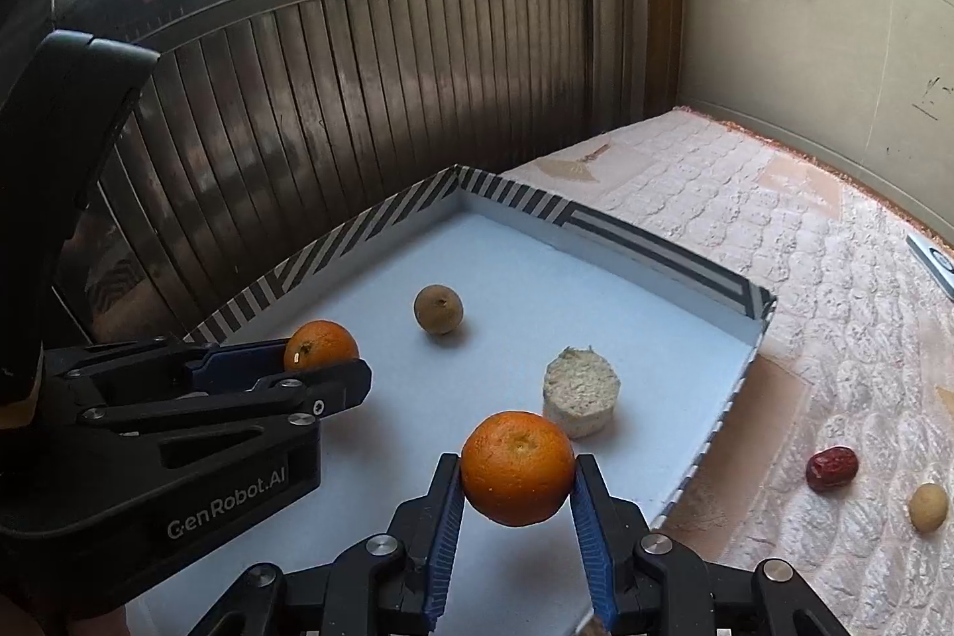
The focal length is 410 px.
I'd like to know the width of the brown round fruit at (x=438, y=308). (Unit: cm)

2.4 cm.

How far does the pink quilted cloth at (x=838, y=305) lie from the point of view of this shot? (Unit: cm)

21.2 cm.

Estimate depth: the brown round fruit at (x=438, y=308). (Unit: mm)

191 mm.

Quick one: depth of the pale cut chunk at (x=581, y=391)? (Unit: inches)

6.2 in.

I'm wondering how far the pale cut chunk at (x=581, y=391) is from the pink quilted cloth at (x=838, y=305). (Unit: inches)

8.3 in.

